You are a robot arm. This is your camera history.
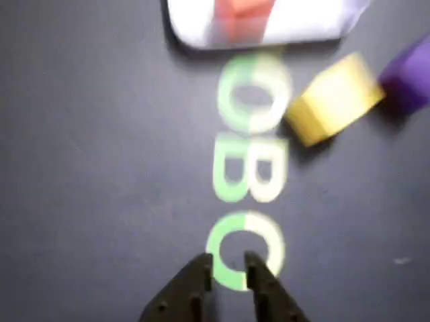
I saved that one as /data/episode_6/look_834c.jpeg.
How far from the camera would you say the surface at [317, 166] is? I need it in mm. Maybe 146mm.
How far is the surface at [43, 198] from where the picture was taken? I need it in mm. 133mm from the camera.
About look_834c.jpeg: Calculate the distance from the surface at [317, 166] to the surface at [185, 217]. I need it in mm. They're about 87mm apart.
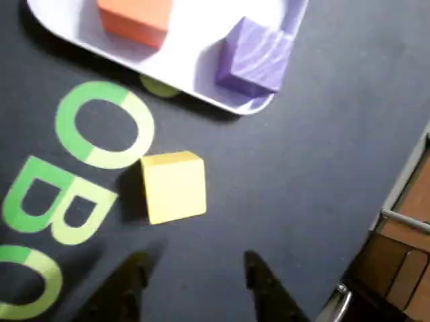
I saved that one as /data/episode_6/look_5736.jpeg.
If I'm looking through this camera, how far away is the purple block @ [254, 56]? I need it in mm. Around 101mm.
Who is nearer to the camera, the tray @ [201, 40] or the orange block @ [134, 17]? The closer one is the orange block.
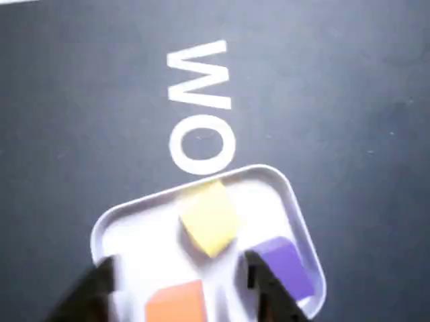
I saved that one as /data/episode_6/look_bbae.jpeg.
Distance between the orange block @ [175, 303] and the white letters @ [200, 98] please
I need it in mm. Best guess: 115mm.
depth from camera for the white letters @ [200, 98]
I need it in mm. Around 152mm.
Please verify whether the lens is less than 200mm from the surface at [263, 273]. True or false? true
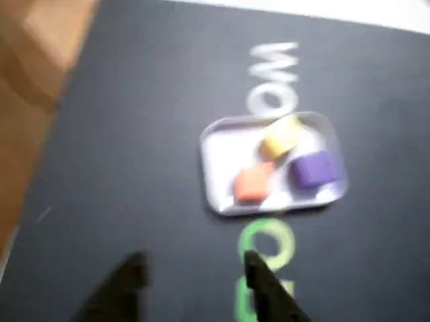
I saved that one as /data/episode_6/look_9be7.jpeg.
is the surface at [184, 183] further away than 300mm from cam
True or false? false
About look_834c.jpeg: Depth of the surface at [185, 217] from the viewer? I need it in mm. Estimated at 138mm.
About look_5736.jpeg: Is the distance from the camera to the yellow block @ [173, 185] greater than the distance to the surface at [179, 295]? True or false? false
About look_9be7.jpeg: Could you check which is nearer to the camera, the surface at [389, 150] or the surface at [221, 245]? The surface at [221, 245] is nearer.
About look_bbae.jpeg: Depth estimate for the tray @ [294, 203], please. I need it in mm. The tray @ [294, 203] sits about 133mm away.
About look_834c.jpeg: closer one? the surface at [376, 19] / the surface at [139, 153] The surface at [139, 153], it seems.
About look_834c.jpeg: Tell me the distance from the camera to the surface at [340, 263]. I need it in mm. 143mm from the camera.
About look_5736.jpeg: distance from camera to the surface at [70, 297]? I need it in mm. 126mm.
